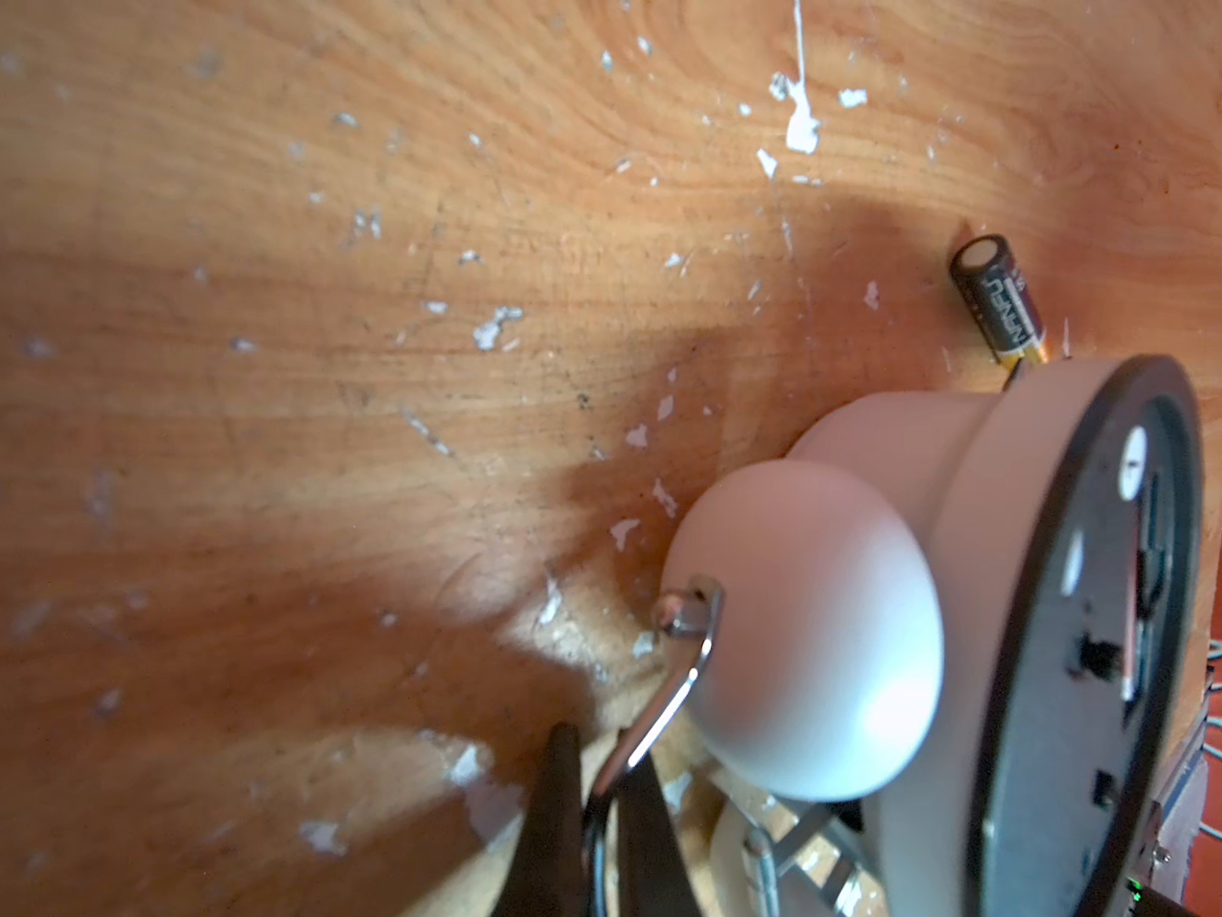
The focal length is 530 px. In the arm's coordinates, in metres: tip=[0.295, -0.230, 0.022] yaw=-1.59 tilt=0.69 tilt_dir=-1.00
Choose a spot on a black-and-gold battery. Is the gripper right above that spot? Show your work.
Black-and-gold battery: pixel (983, 266)
Spot straight below the gripper: (595, 737)
Error right in the image ≈ 0.122 m
Error up in the image ≈ 0.094 m
Image right, in the arm's axes = (cos(yaw), sin(yaw)) = (cos(-1.59), sin(-1.59)) = (-0.019, -1.000)
Image up, in the arm's axes = (-sin(yaw), cos(yaw)) = (1.000, -0.019)
Move = error right * image right + error up * image up = 0.122 * (-0.019, -1.000) + 0.094 * (1.000, -0.019) = (0.092, -0.124) m
New position = tip + move = (0.295, -0.230) + (0.092, -0.124) = (0.387, -0.354) m
Distance to move = sqrt(0.092^2 + (-0.124)^2) = 0.154 m
Lined up (within 0.02 m)? 0.154 >= 0.02, so no
